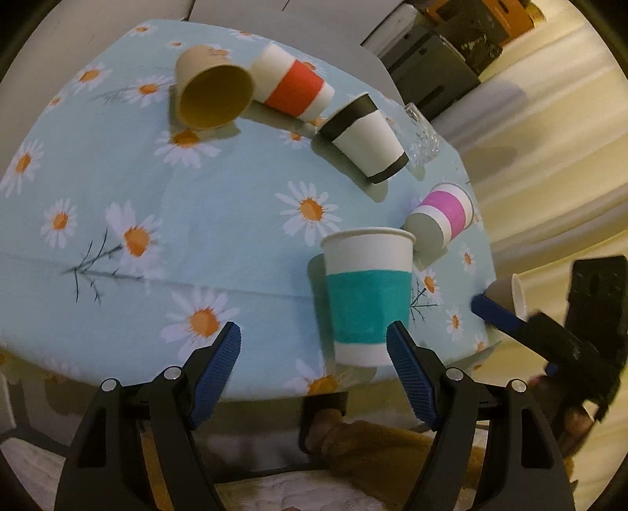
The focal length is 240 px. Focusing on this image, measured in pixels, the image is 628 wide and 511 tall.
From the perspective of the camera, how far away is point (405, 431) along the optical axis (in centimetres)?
38.3

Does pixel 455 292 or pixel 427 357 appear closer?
pixel 427 357

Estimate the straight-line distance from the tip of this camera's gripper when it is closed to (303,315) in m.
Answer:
0.06

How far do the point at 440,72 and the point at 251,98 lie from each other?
107.9 cm

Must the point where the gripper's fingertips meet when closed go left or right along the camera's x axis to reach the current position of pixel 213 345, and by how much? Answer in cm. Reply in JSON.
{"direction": "left", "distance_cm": 4.2}

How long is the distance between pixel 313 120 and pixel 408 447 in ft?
1.73

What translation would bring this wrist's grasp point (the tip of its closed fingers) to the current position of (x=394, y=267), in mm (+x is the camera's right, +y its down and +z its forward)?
(52, -32, 22)

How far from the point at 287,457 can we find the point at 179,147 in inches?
27.47

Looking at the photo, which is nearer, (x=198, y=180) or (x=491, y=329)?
(x=198, y=180)

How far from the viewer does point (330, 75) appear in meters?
0.33

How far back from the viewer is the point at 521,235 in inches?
25.27

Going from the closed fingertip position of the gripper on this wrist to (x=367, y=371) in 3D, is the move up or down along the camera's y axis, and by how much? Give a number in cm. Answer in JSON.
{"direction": "down", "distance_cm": 6.2}

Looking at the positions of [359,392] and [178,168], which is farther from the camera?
[359,392]

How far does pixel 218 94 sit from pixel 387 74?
28.31 inches

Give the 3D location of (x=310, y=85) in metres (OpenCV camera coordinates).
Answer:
(-0.005, -0.181, 0.199)

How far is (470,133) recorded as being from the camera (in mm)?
806

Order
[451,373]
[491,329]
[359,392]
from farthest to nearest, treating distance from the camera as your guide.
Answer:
[359,392] > [491,329] > [451,373]

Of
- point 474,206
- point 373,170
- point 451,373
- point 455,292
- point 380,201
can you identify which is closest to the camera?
point 451,373

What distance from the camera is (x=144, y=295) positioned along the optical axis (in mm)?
130

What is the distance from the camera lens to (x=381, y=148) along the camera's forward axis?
0.23 m

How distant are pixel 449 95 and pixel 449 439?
4.278ft

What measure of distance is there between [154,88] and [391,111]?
0.40m

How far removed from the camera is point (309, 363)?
175mm

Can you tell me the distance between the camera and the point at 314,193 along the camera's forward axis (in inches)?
8.90

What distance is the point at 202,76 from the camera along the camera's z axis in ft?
0.48

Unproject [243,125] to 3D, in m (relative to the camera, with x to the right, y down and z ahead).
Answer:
(-0.072, -0.138, 0.207)

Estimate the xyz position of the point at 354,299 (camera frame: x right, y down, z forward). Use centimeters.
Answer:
(2.5, 2.3, 15.5)
